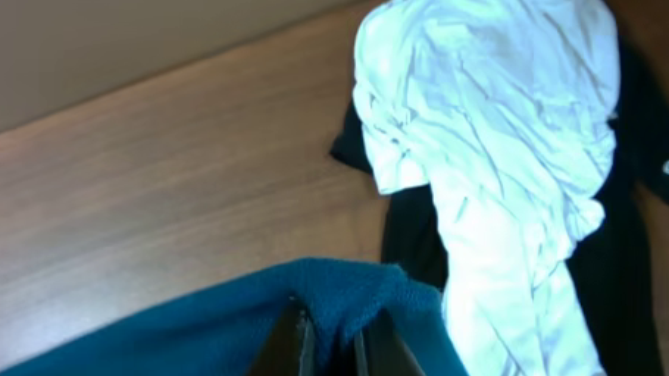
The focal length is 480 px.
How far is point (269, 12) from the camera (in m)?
0.65
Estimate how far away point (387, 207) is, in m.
0.55
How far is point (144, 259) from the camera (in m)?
0.57
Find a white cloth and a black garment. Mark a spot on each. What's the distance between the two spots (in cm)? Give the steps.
White cloth: pixel (487, 59), depth ≈ 58.5 cm
Black garment: pixel (607, 265), depth ≈ 46.9 cm
Gap across the image ≈ 23.7 cm
Depth gap = 58.5 - 46.9 = 11.6 cm
Total distance = √(gap across the image² + depth gap²) = √(23.7² + 11.6²) = 26.4 cm
